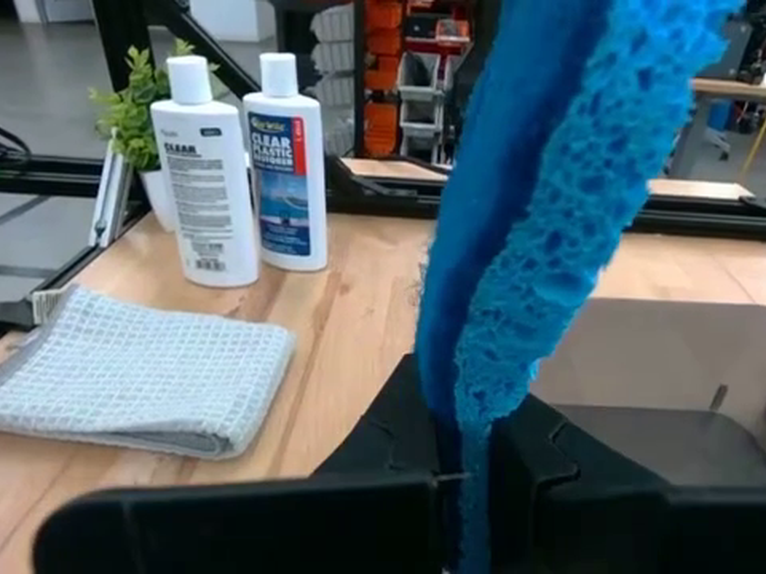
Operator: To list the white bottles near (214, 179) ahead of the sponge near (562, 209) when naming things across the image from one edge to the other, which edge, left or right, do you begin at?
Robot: left
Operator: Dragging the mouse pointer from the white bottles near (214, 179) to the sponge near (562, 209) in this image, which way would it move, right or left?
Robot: right
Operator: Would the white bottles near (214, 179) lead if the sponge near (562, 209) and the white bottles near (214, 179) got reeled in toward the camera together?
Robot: no
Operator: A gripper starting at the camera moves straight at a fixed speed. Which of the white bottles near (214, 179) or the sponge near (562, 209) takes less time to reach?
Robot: the sponge
